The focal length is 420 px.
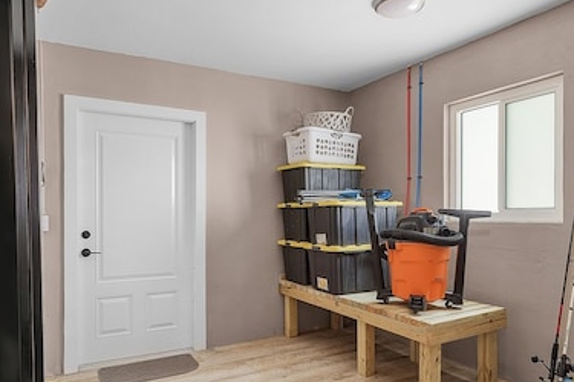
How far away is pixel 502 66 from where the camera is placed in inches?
112

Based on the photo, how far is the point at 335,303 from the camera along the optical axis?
307cm

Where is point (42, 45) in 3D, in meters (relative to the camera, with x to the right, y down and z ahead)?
(-1.75, -1.03, 3.11)

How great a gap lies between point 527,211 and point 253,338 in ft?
7.97

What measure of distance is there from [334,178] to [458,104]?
1.14 m

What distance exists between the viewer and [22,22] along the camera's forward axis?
81 cm

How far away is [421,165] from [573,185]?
1150mm

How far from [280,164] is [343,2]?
1702 mm

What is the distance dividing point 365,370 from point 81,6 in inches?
117

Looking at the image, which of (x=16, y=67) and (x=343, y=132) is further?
(x=343, y=132)

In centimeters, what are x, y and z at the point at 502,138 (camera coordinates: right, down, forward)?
(150, -35, 291)

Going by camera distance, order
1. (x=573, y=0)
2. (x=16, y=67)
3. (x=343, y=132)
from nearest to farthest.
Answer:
(x=16, y=67) < (x=573, y=0) < (x=343, y=132)

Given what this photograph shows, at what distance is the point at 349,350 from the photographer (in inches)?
133

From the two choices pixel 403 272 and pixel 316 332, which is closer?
pixel 403 272

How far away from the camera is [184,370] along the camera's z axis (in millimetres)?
3009

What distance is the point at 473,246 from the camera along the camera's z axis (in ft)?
9.85

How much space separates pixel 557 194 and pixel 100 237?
322cm

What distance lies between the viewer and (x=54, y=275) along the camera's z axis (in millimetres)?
3041

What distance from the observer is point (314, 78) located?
3950 millimetres

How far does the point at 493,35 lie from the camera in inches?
115

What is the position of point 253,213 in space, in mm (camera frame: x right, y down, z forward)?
(-302, 217, 3798)

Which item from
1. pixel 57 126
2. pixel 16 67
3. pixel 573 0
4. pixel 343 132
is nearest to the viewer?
pixel 16 67

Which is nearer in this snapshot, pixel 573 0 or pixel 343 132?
pixel 573 0
